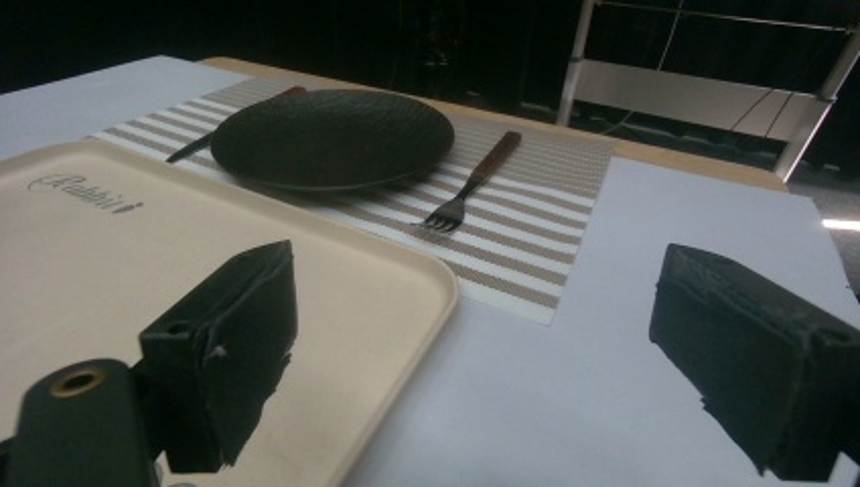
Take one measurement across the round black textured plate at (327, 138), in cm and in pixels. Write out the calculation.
Physical span ≈ 20.4 cm
Edge pixels: (213, 140), (453, 140)
Apparent span = 453 - 213 = 240 px
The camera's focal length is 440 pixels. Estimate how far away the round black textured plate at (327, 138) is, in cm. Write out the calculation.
Depth = focal length * physical span / apparent span = 440 * 20.4 / 240 = 37.4 cm
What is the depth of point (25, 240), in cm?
28.5
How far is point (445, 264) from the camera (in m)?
0.261
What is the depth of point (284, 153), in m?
0.382
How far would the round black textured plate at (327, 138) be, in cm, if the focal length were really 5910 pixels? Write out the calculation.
Depth = focal length * physical span / apparent span = 5910 * 20.4 / 240 = 502.3 cm
